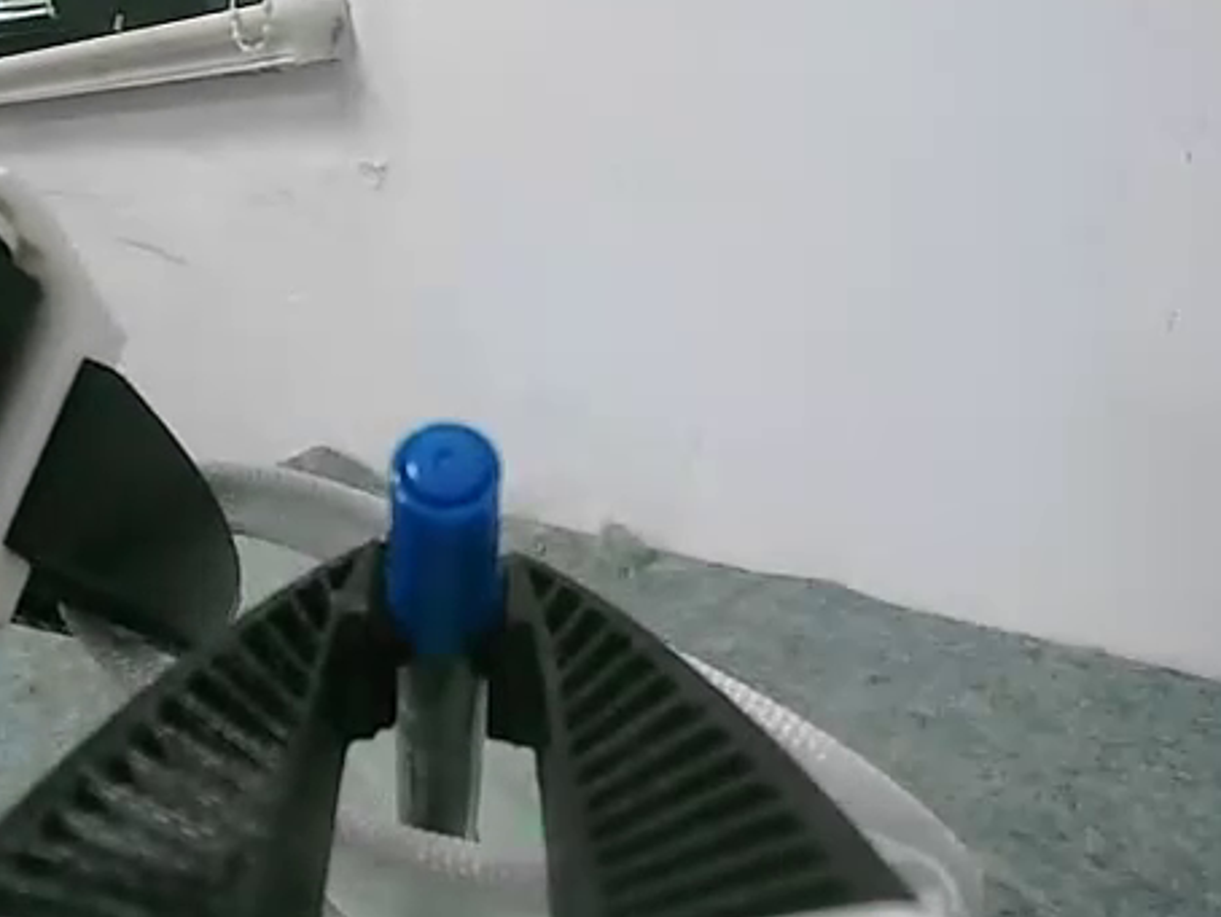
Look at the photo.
**From the image, estimate how long the blue cap really is. [mm] Leave out the unit.**
23

**The blue cap: how wide? [mm] Leave out the unit.**
11

**Give the depth of the blue cap relative to the camera. [mm] Leave out the unit.**
116

